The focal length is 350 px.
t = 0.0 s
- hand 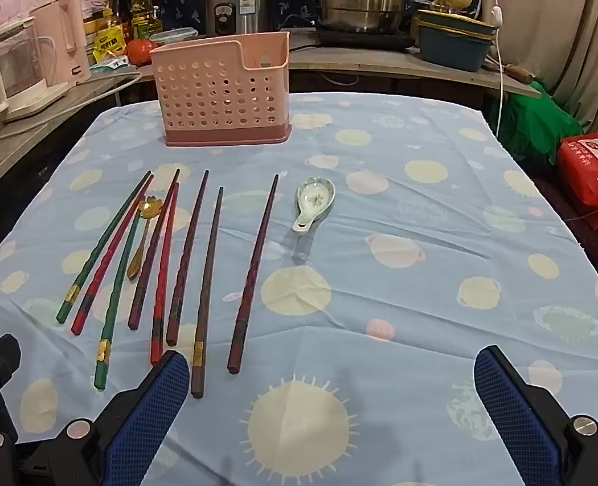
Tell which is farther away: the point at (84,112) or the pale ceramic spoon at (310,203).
point at (84,112)

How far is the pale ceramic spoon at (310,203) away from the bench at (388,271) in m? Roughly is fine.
0.11

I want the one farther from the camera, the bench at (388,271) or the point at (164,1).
point at (164,1)

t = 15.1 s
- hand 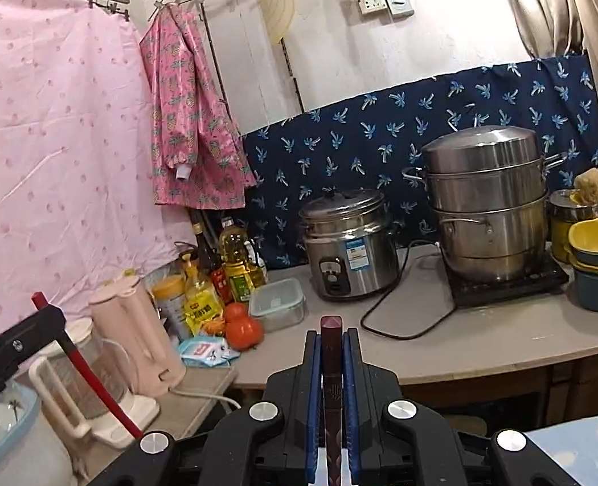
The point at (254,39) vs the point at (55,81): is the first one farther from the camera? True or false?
True.

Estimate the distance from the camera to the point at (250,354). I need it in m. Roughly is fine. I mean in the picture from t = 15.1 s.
0.82

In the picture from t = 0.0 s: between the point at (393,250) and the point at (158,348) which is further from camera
point at (393,250)

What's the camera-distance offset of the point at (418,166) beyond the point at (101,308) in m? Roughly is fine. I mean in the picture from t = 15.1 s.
0.39

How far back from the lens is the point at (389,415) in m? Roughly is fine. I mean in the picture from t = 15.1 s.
0.07

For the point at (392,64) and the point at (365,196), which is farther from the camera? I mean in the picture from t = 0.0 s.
point at (392,64)

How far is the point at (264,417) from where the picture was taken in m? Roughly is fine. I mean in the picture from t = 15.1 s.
0.07

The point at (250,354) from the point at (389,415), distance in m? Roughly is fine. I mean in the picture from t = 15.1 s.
0.80

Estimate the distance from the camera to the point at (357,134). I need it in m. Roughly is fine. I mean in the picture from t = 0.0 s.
0.48

